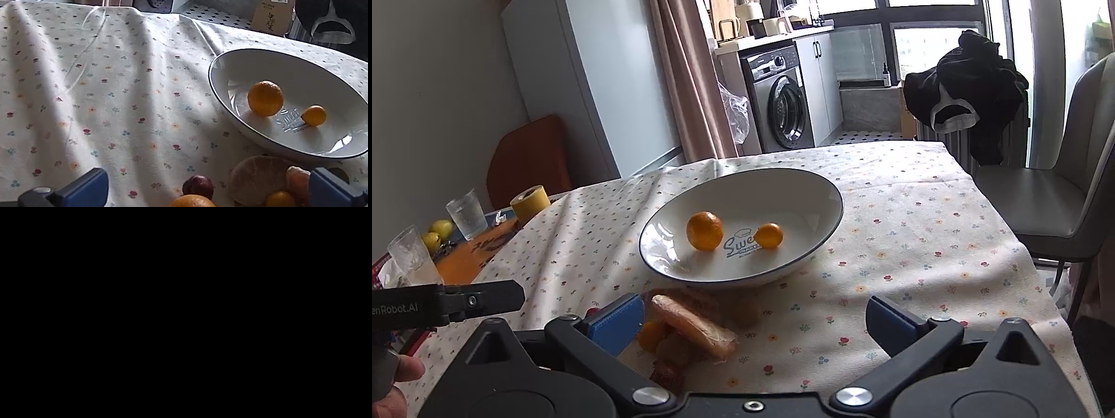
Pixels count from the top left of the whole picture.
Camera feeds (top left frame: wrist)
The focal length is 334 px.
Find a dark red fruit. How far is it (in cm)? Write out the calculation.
Location: (197, 185)
Edges: (183, 183), (214, 189)
Span in pixels = sqrt((214 - 183)**2 + (189 - 183)**2) = 32 px
True span ~ 2.4 cm
Depth = focal length * true span / span in pixels = 334 * 2.4 / 32 = 25.1 cm
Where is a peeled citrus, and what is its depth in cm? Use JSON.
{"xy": [257, 179], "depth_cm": 27.2}
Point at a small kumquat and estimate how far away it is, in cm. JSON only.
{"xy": [314, 115], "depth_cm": 37.0}
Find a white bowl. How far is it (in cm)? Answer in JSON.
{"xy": [349, 103], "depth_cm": 39.9}
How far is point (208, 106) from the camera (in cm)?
37.2
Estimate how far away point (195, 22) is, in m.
0.552
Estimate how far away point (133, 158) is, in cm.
27.9
